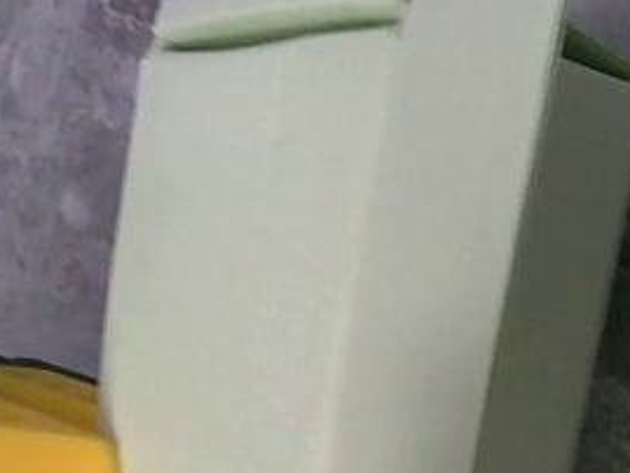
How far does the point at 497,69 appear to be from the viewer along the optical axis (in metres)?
0.081

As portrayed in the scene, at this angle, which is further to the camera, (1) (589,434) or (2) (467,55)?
(1) (589,434)

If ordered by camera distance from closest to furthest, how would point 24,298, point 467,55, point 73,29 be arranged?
point 467,55 < point 73,29 < point 24,298

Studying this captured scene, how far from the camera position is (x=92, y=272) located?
326mm

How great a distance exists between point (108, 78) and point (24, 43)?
0.110 m

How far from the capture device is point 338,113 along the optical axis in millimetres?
120

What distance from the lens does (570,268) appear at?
10.4cm

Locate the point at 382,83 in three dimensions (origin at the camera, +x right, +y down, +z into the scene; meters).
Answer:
(0.008, -0.018, 0.110)

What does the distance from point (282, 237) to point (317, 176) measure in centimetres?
1.2

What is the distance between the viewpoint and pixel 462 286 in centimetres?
8.2

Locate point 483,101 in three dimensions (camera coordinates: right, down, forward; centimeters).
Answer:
(1.5, -1.2, 8.3)

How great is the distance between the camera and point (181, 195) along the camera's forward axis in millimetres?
168

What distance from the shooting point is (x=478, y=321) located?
7.8cm

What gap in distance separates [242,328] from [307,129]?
1.32 inches

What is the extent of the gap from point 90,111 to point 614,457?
0.257 metres

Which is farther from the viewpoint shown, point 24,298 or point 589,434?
point 24,298

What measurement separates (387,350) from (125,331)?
10.4cm

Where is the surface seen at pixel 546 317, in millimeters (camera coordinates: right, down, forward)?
(26, 9, 102)

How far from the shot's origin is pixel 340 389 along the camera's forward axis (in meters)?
0.111

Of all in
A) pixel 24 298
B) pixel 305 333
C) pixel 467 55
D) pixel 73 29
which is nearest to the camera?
pixel 467 55

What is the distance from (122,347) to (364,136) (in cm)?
9.7

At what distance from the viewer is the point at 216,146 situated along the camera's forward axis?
15.6 cm
